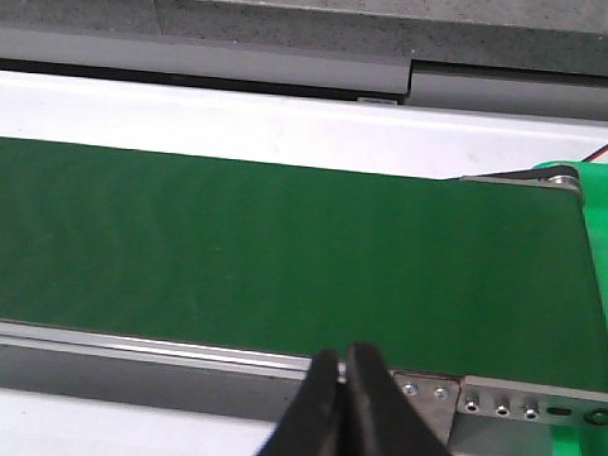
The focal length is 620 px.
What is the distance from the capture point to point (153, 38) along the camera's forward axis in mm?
578

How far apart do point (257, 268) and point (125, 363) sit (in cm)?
8.6

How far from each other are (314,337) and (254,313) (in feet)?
0.118

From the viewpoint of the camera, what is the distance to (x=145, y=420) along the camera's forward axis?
37.1 cm

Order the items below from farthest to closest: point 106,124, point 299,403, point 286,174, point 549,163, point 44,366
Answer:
point 106,124 → point 549,163 → point 286,174 → point 44,366 → point 299,403

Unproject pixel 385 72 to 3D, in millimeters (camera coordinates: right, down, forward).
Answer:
(75, -143, 571)

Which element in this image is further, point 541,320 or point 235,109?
point 235,109

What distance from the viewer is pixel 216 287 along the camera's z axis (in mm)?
348

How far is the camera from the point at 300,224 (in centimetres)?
38.0

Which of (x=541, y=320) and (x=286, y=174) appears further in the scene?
(x=286, y=174)

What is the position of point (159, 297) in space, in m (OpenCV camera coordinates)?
(-0.078, 0.038, 0.344)

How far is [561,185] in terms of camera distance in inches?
15.69

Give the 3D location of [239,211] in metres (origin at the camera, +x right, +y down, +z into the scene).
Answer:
(-0.040, -0.010, 0.389)

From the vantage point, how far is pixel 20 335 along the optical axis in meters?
0.336

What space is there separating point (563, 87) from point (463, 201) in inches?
9.15

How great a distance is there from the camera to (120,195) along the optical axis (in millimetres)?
401

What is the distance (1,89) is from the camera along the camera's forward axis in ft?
2.019

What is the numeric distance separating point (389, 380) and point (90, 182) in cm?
35.2

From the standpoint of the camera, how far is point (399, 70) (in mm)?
566

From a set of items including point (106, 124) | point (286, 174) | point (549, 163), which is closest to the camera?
point (286, 174)

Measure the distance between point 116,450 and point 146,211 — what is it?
0.139 m

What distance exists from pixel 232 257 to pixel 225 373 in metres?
0.068

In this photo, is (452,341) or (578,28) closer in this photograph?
(452,341)
